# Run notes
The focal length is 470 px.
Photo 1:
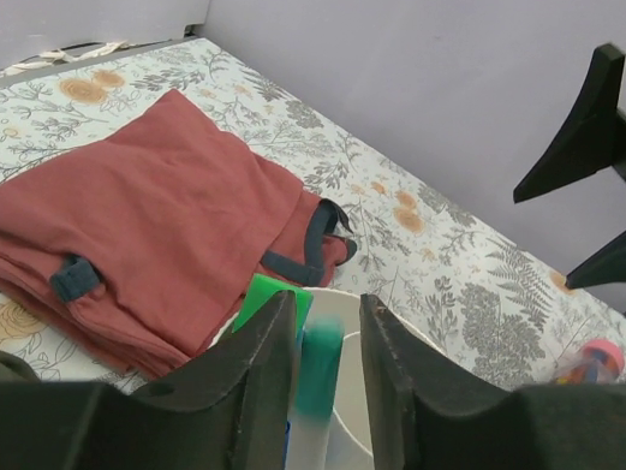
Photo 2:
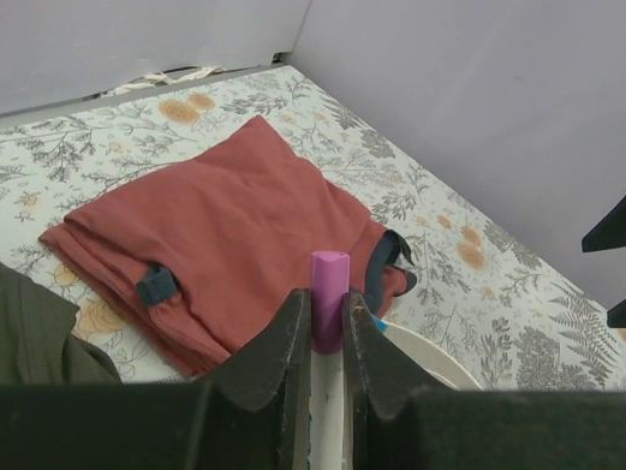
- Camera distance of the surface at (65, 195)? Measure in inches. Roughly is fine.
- 14 inches
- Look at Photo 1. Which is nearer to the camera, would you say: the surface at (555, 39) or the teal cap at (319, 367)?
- the teal cap at (319, 367)
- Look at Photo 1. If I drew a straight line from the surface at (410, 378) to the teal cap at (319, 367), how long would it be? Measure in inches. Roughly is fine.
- 2 inches
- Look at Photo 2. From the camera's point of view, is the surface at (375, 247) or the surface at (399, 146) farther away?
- the surface at (399, 146)
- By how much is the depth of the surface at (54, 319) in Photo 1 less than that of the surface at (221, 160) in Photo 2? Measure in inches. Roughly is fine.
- 5 inches
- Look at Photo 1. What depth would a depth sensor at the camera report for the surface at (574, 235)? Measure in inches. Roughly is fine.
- 25 inches
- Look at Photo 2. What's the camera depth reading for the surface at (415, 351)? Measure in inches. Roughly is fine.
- 10 inches
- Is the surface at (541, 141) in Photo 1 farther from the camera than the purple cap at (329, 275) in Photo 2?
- yes
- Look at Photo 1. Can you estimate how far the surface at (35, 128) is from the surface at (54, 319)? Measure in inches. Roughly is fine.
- 8 inches
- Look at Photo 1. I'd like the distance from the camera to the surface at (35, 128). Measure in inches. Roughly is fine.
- 15 inches
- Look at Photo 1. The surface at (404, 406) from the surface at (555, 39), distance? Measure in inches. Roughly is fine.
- 24 inches
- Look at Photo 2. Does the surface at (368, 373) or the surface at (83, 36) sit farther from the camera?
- the surface at (83, 36)
